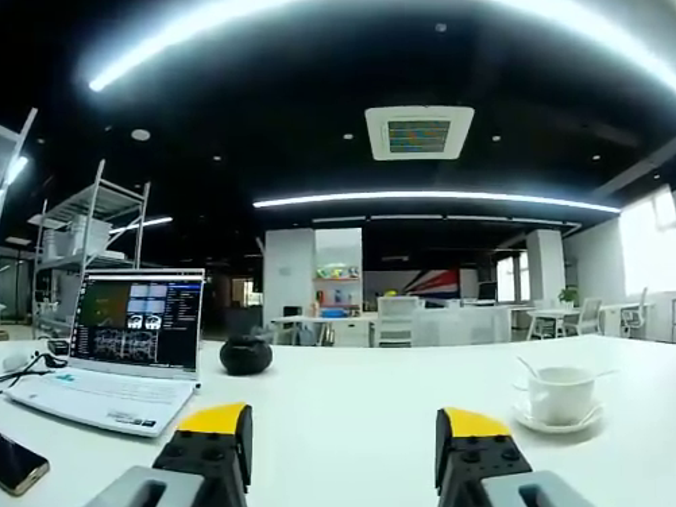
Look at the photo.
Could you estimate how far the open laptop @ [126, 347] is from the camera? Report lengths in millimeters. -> about 446 mm
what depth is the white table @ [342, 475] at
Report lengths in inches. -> about 8.6 in
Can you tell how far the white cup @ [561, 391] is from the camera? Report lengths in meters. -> about 0.230 m
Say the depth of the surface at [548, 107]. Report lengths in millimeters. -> about 1822 mm
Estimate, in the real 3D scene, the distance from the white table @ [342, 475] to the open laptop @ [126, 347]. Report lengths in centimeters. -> about 50.0 cm
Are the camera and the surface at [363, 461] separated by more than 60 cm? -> no
